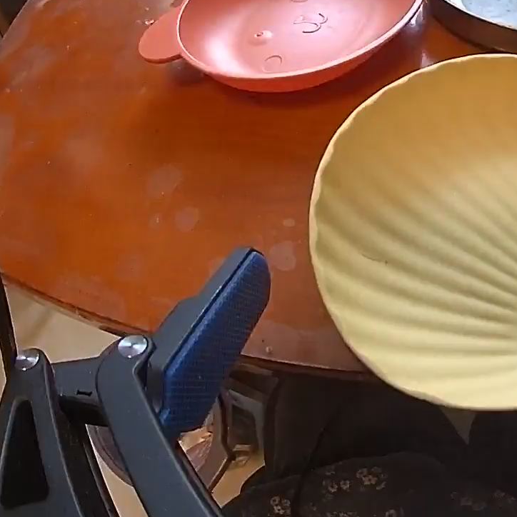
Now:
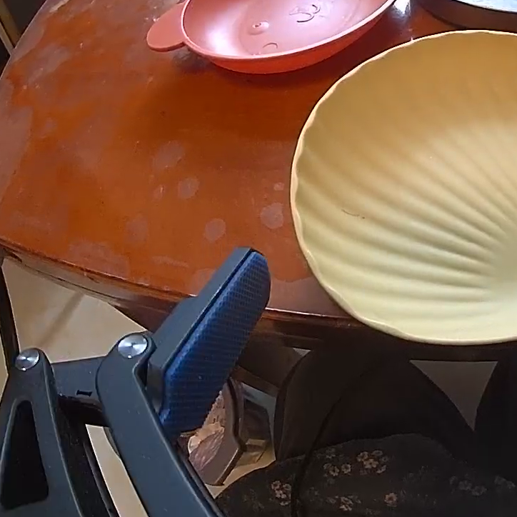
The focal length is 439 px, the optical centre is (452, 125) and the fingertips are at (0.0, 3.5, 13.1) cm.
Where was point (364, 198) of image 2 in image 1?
[386, 240]
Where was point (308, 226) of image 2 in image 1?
[330, 277]
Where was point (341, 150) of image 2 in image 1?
[360, 186]
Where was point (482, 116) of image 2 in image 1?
[507, 150]
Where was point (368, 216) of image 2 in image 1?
[391, 260]
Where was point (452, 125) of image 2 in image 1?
[476, 159]
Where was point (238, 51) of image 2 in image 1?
[240, 64]
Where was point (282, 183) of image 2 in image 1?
[292, 220]
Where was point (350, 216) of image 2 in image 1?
[373, 262]
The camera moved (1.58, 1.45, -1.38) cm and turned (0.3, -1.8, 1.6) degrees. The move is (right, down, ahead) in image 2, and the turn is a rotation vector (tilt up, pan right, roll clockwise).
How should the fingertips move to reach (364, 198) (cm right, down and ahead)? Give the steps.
Match in image 1: (386, 240)
Lens distortion: small
Corrected for the turn = (386, 240) rotated by (-0.3, 1.8, -1.6) degrees = (403, 244)
Shift in y = 244 - 198 = 46 px
Pixels from centre = 244 - 125 = 119 px
Depth = (focal length * move down - pixels from centre * move ahead) / shift = (439 * 1.45 - 119 * (-1.38)) / 46 = (636.55 - (-164.22)) / 46 = 800.77 / 46 = 17.4 cm
Right of the camera = (x - centre x) * depth / focal length = (364 - 452) * 17.4 / 439 = -3.5 cm
Down from the camera = (y - centre y) * depth / focal length = (198 - 125) * 17.4 / 439 = 2.9 cm
From the fingertips = (right, down, depth) - fingertips = (-3.5, 2.9, 17.4) - (0.0, 3.5, 13.1) = (-3.5, -0.6, 4.3) cm
Between the fingers? no
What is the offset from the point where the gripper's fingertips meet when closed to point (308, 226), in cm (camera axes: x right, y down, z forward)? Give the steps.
Match in image 1: (330, 277)
Lens distortion: too large to triangulate
Estimated depth: about 13.7 cm
Right of the camera: about -4.8 cm
Down from the camera: about 3.3 cm
From the fingertips = (right, down, depth) - fingertips = (-4.8, 3.3, 13.7) - (0.0, 3.5, 13.1) = (-4.8, -0.2, 0.6) cm
Between the fingers? maybe
